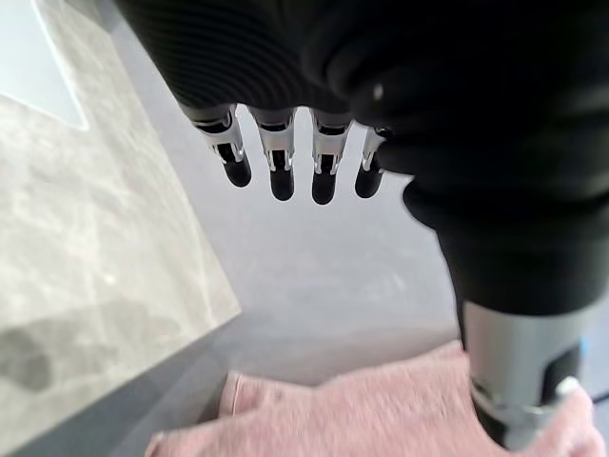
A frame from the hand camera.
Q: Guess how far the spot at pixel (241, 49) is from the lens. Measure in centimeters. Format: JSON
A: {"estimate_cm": 6.7}
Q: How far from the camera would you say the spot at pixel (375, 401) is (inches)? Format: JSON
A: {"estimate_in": 10.5}
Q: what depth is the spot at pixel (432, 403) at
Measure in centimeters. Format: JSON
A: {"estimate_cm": 26.0}
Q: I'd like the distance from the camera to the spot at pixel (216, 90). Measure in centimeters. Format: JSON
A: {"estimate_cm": 8.4}
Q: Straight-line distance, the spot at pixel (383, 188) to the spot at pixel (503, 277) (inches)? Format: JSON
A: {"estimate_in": 14.3}
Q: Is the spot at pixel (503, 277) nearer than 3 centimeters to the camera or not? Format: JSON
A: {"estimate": false}
